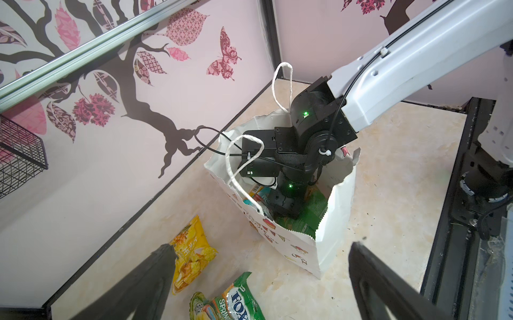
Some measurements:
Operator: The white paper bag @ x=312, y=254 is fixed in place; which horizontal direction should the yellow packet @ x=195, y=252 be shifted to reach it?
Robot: right
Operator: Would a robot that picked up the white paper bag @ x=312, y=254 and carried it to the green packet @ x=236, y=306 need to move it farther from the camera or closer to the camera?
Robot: farther
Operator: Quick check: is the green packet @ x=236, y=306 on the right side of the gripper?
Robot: nope
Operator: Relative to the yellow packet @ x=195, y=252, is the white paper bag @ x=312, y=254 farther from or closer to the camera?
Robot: closer
